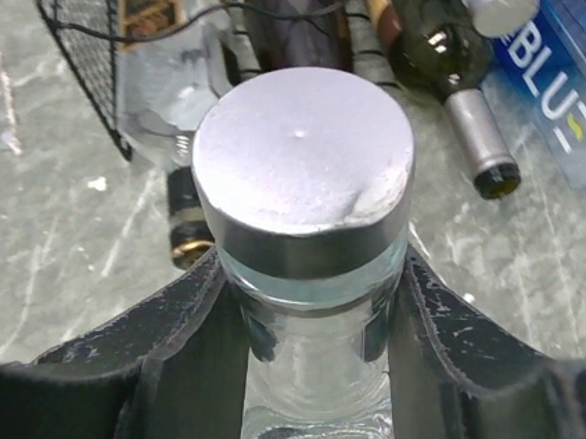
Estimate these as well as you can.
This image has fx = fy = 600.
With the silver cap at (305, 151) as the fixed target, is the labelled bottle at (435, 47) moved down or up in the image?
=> Down.
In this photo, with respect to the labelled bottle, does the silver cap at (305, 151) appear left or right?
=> Left.
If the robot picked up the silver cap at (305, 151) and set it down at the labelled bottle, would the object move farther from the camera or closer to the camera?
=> Farther.
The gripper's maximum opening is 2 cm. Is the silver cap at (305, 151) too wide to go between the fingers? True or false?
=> True.
